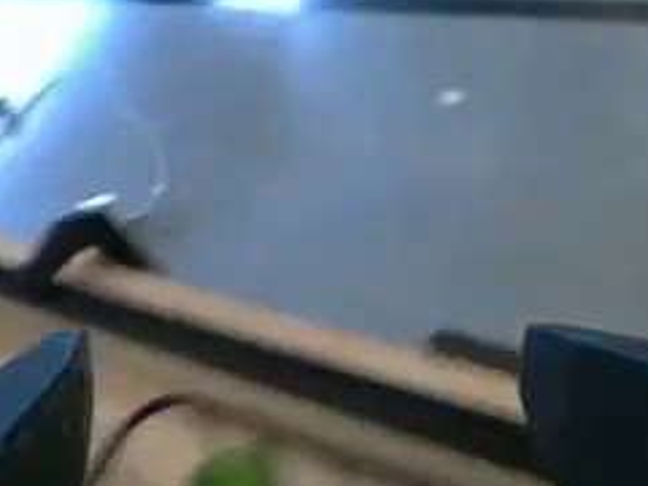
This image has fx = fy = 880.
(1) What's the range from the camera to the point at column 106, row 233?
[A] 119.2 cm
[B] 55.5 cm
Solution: B
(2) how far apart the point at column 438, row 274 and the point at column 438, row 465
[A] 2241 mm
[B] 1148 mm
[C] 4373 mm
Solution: B
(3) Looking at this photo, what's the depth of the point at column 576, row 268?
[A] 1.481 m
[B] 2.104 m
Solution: A
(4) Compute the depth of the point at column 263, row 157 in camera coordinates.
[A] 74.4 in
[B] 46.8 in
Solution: A
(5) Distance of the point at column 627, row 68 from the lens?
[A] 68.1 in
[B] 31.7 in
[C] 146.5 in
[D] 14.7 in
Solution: A
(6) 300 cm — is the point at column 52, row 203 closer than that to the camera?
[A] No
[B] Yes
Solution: B
